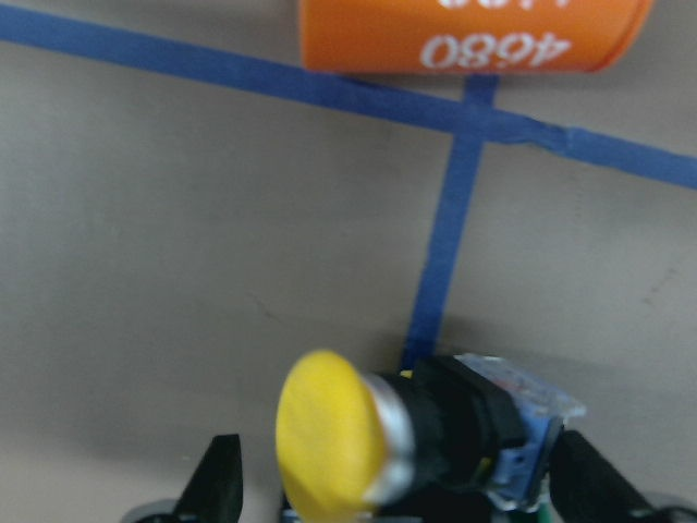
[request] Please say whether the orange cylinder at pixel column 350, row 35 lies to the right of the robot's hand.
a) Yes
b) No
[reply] b
